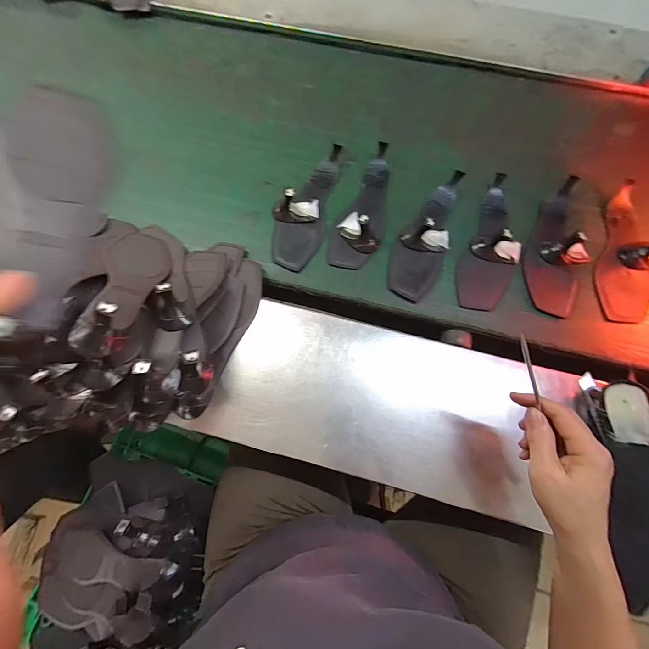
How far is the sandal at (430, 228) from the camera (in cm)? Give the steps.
Opposite edges: (457, 169), (405, 300)
Real size ≈ 21.9 cm
Size in the image = √((457 - 405)² + (300 - 169)²) = 141 px
Focal length ≈ 320 px
Depth = focal length × real size / size in the image = 320 × 21.9 / 141 = 49.7 cm
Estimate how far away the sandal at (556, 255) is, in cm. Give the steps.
Opposite edges: (579, 177), (535, 308)
Real size ≈ 21.3 cm
Size in the image = √((579 - 535)² + (308 - 177)²) = 138 px
Depth = focal length × real size / size in the image = 320 × 21.3 / 138 = 49.4 cm
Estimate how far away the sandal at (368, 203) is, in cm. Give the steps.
Opposite edges: (388, 145), (328, 263)
Real size ≈ 21.6 cm
Size in the image = √((388 - 328)² + (263 - 145)²) = 132 px
Depth = focal length × real size / size in the image = 320 × 21.6 / 132 = 52.4 cm
